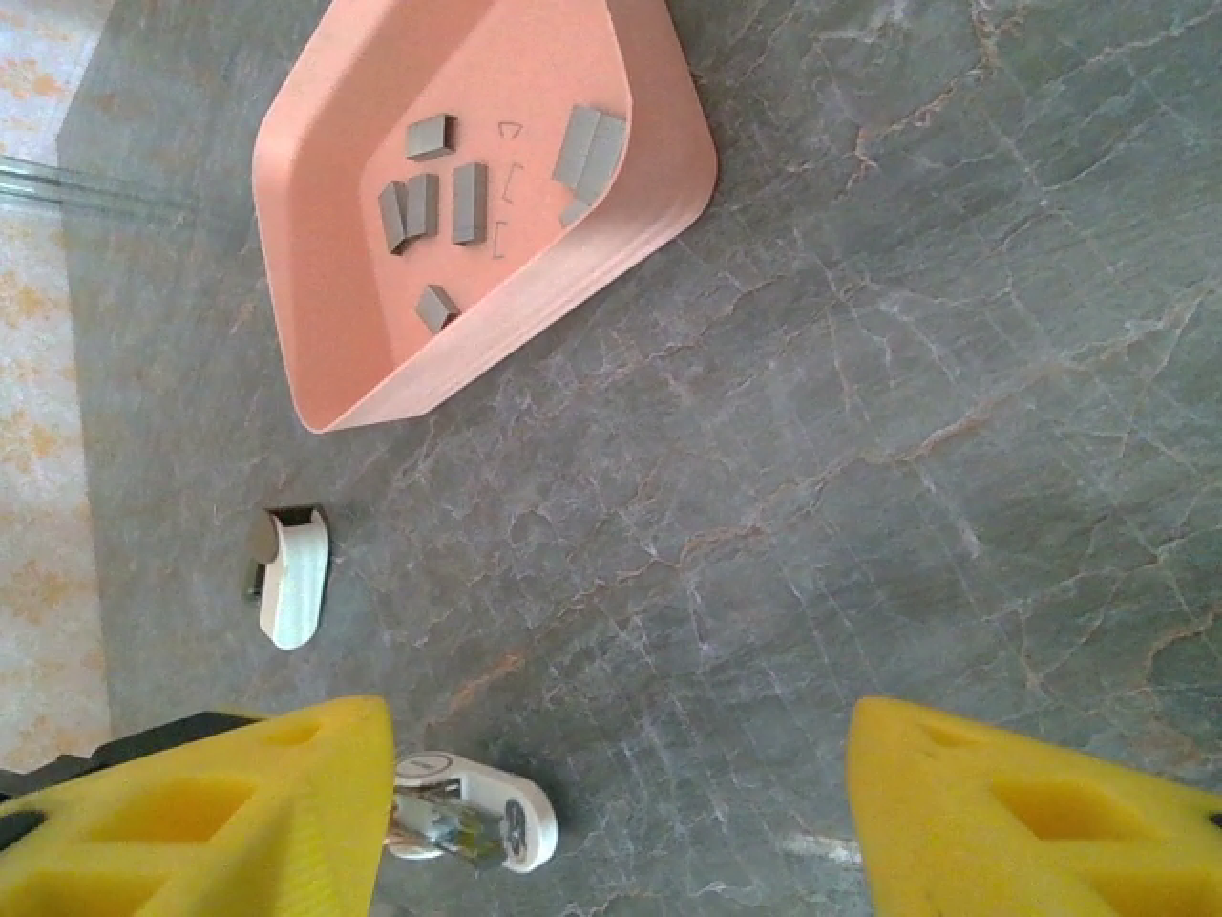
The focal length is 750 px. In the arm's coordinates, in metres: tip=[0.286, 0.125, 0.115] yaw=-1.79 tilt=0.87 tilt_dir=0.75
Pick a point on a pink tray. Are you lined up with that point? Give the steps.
Pink tray: at (503, 65)
Going straight down, the gripper lands at: (936, 608)
Gap right in the image ≈ -0.143 m
Gap up in the image ≈ 0.168 m
Image right, in the arm's axes = (cos(yaw), sin(yaw)) = (cos(-1.79), sin(-1.79)) = (-0.217, -0.976)
Image up, in the arm's axes = (-sin(yaw), cos(yaw)) = (0.976, -0.217)
Move = gap right * image right + gap up * image up = -0.143 * (-0.217, -0.976) + 0.168 * (0.976, -0.217) = (0.195, 0.103) m
Target = tip + move = (0.286, 0.125) + (0.195, 0.103) = (0.481, 0.228) m
Distance to move = sqrt(0.195^2 + 0.103^2) = 0.221 m
Lined up (within 0.02 m)? 0.221 >= 0.02, so no
